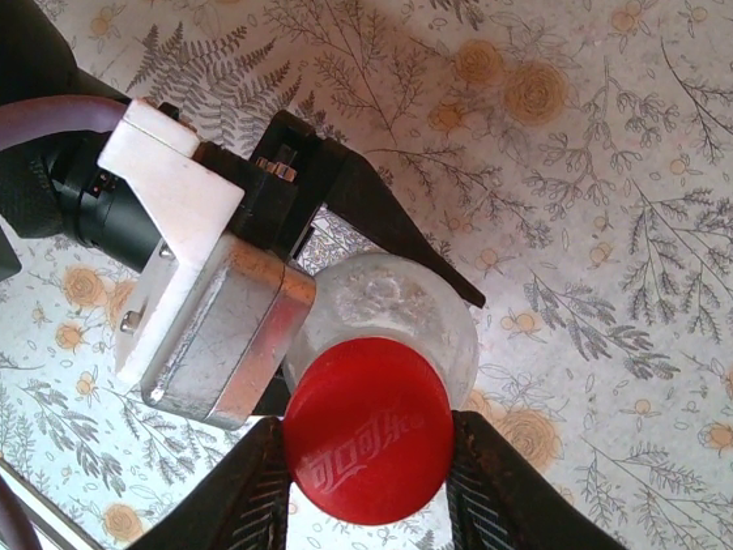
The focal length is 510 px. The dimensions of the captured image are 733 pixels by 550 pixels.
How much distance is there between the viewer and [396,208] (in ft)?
0.573

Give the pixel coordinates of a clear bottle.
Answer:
(400, 307)

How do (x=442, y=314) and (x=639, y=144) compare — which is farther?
(x=639, y=144)

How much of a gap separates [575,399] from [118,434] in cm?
31.8

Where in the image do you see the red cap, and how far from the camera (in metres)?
(367,430), 0.090 metres

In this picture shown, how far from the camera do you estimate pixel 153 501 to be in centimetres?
36.7

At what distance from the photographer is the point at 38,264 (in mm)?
365

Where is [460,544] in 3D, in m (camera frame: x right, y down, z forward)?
(0.016, 0.045, 0.086)

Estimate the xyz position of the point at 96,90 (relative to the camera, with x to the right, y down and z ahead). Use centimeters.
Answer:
(-9.2, -6.2, 16.9)

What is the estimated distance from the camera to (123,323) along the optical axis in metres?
0.116

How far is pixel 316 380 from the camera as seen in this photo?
93 mm

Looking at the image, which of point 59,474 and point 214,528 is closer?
point 214,528

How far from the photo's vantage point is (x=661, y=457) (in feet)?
1.048

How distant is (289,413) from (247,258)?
3.4cm

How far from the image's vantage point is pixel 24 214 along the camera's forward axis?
155 millimetres

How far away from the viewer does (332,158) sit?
6.51 inches

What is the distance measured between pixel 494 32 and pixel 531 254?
5.51 inches

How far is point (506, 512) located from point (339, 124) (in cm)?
29.9

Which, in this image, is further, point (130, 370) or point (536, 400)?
point (536, 400)
